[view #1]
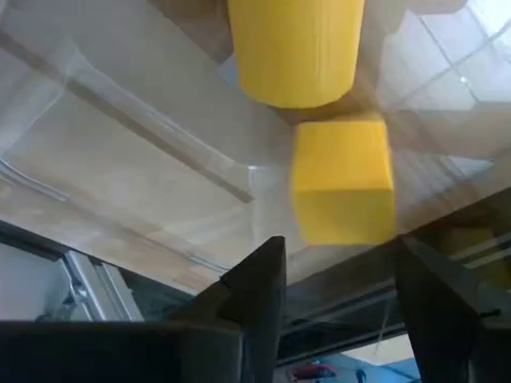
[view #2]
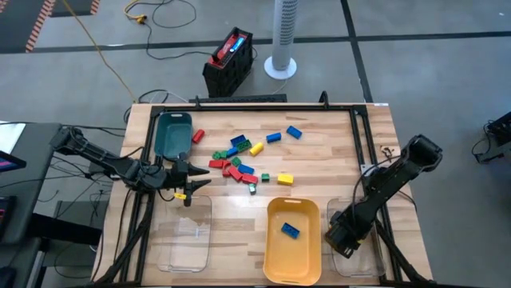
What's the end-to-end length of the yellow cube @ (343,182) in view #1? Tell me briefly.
Best guess, 4.3 centimetres.
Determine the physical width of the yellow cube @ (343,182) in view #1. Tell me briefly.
Approximately 3.0 centimetres.
